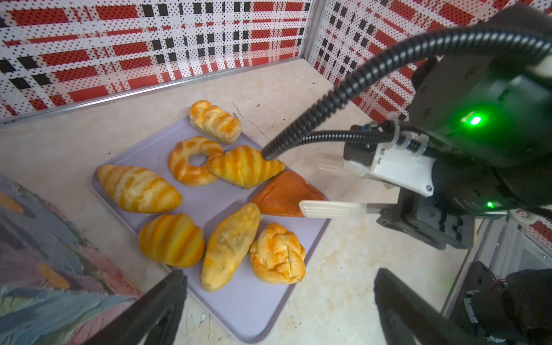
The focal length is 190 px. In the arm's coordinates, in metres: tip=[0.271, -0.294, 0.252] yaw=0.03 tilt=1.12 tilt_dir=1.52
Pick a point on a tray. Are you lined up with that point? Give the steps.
Tray: at (248, 308)
Where the gripper would land, going straight down: (249, 313)
Error right in the image ≈ -0.002 m
Error up in the image ≈ 0.006 m
Image right, in the arm's axes = (cos(yaw), sin(yaw)) = (cos(0.03), sin(0.03)) = (1.000, 0.030)
Image up, in the arm's axes = (-sin(yaw), cos(yaw)) = (-0.030, 1.000)
Move = error right × image right + error up × image up = -0.002 × (1.000, 0.030) + 0.006 × (-0.030, 1.000) = (-0.002, 0.006) m
Target = tip + move = (0.271, -0.294) + (-0.002, 0.006) = (0.269, -0.288) m
Distance to move = √((-0.002)² + 0.006²) = 0.006 m
Lined up (within 0.02 m)? 0.006 < 0.02, so yes
